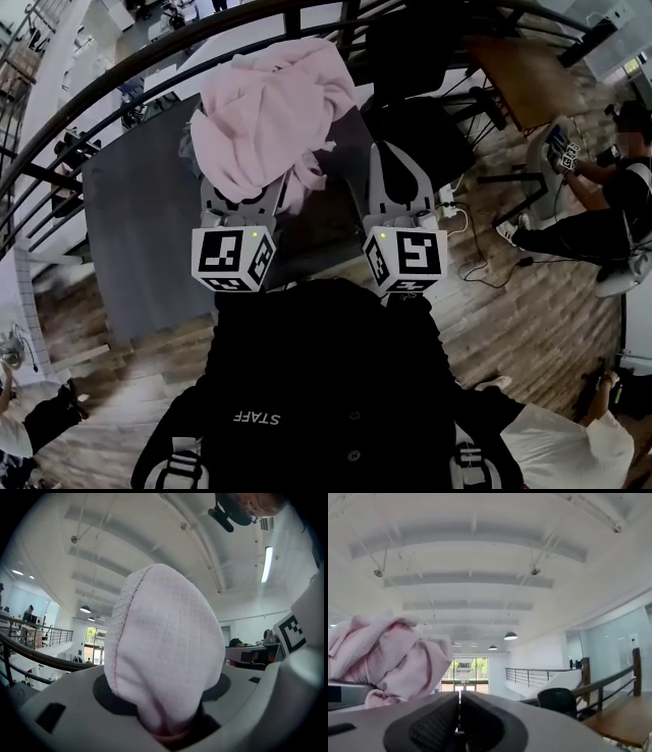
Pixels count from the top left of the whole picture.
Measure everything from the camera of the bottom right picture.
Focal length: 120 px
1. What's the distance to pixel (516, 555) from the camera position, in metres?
2.747 m
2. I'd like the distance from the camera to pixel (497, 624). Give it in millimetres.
5705 mm
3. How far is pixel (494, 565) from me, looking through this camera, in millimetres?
3016 mm
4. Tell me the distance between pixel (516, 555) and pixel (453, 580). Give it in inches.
70.9 in
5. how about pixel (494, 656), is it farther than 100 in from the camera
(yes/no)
yes
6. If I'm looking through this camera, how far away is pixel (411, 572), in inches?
104.4 in
